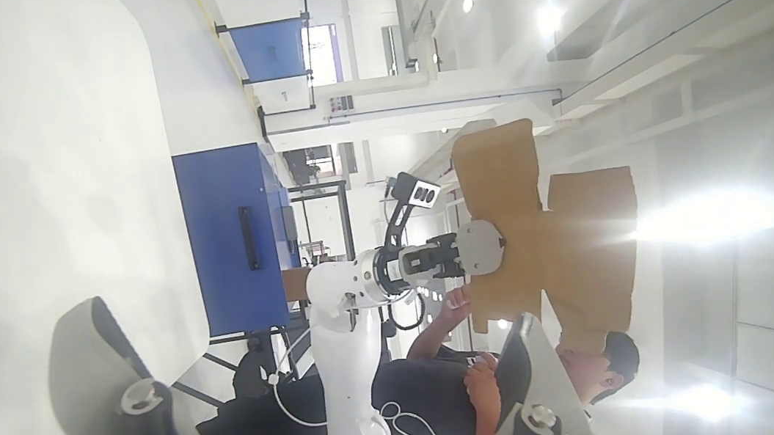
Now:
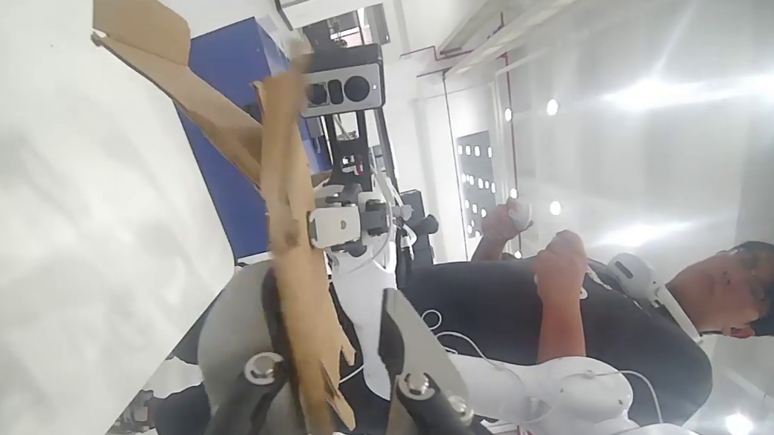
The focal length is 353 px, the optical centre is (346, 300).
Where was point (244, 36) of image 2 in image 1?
[246, 155]
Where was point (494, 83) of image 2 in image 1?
[445, 213]
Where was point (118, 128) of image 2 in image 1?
[137, 210]
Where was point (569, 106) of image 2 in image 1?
hidden
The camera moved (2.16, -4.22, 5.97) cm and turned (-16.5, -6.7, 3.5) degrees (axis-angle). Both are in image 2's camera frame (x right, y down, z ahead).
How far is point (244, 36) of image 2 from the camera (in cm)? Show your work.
In image 1: (246, 155)
Lens distortion: too large to triangulate
Depth by eye ≈ 59.3 cm
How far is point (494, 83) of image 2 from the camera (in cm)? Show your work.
In image 1: (445, 213)
Lens distortion: small
With the camera's turn undone = (445, 213) rotated by (16.5, 6.7, -3.5) degrees = (498, 78)
Shift in y = 78 − 83 = -5 px, too small to triangulate
Depth by eye ≈ 682.7 cm
